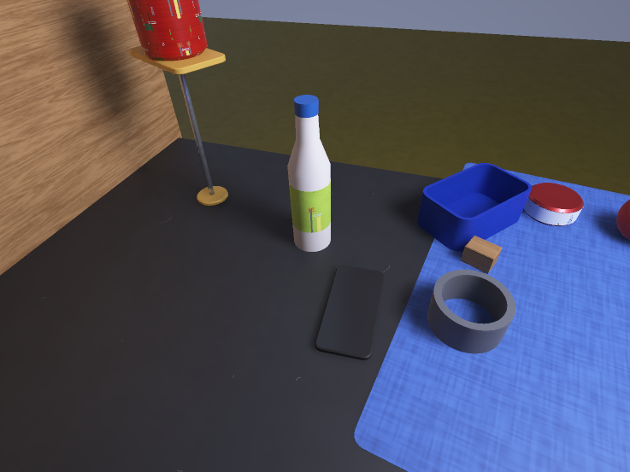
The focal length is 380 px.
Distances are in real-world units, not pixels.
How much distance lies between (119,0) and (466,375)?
82.0cm

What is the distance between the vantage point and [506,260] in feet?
1.872

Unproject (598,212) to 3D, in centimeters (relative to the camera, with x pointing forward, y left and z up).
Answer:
(65.1, -49.0, 4.1)

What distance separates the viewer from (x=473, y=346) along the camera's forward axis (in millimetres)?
446

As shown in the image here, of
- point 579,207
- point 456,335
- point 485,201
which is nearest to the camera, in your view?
point 456,335

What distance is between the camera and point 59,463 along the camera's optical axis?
0.379 meters

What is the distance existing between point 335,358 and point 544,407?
232mm

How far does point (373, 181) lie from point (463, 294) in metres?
0.310

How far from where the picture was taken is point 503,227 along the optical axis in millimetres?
618

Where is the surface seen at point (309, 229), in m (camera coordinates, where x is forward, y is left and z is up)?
(0.568, 0.008, 0.010)

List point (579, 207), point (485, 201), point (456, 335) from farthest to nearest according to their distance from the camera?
1. point (485, 201)
2. point (579, 207)
3. point (456, 335)

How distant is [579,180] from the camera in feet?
6.417

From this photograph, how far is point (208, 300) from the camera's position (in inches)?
20.94

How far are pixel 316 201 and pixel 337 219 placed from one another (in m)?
0.128

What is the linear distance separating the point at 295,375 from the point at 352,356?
0.235 ft

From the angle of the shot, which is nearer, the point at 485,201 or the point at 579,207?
the point at 579,207

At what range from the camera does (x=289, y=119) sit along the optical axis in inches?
102.64

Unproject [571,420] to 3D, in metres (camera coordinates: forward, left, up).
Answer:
(0.394, -0.269, -0.194)

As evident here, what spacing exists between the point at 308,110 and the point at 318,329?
0.275 metres

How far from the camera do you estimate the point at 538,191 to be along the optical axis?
25.26 inches

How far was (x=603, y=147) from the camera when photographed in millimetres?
2204
